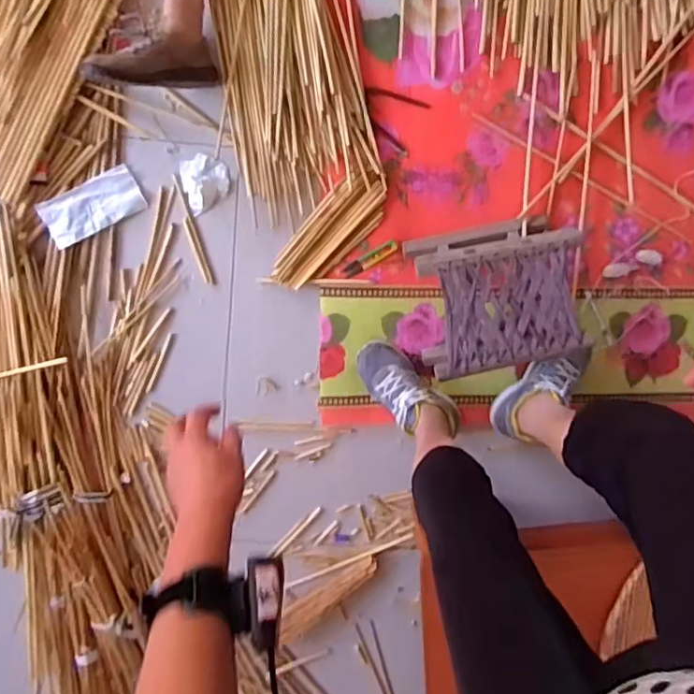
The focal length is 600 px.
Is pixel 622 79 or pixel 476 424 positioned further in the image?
pixel 476 424

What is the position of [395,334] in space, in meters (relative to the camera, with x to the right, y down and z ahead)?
(0.095, -0.030, 1.158)

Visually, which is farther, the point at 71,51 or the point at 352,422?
the point at 352,422

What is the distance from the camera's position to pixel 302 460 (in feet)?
4.095

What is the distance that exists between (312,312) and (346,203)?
22.0 cm

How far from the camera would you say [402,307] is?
1140mm

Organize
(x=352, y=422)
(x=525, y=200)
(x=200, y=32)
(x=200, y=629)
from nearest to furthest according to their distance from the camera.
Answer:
1. (x=200, y=629)
2. (x=200, y=32)
3. (x=525, y=200)
4. (x=352, y=422)

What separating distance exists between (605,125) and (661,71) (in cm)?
14.5

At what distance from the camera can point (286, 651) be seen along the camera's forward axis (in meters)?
1.325

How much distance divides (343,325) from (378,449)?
268 mm

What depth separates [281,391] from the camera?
1.198 m

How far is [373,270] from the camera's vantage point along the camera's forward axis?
1120 mm

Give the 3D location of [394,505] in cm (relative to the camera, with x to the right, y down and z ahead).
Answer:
(10.1, 31.7, 128.9)

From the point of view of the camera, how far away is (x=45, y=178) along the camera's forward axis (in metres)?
1.061

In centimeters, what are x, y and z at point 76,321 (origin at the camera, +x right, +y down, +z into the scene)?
(-50.7, -5.5, 114.5)

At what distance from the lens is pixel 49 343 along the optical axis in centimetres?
114.7

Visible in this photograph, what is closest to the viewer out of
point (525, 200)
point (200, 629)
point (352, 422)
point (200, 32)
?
point (200, 629)

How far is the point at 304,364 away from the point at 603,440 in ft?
1.914

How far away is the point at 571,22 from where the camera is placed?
3.249ft

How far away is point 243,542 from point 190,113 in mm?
860

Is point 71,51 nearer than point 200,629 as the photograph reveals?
No

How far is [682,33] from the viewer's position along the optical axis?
0.982 m

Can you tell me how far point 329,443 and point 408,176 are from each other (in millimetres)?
552
